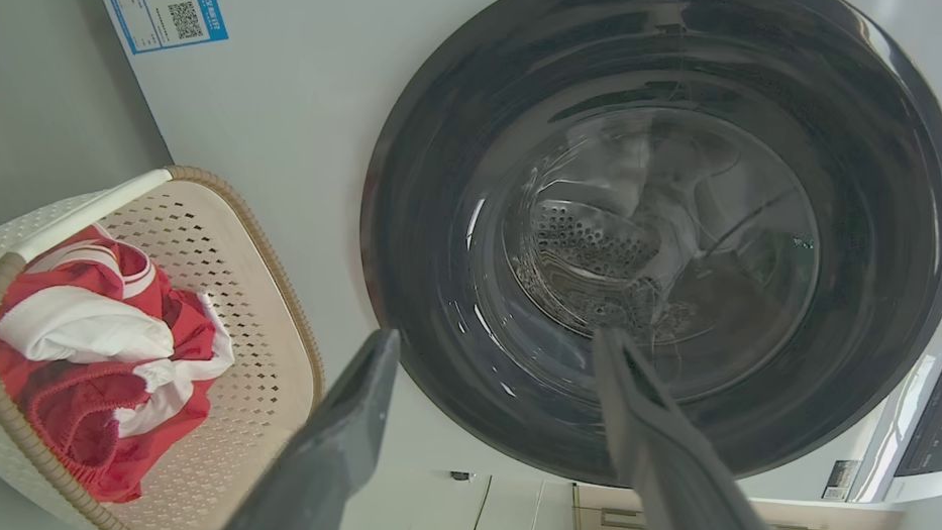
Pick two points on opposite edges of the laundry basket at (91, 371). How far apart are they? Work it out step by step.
True span: about 25.8 cm
Endpoints: (9, 482), (229, 188)
Apparent span = sqrt((229 - 9)^2 + (482 - 188)^2) = 367 px
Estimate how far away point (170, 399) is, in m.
0.458
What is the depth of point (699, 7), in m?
0.315
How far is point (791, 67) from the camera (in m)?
0.323
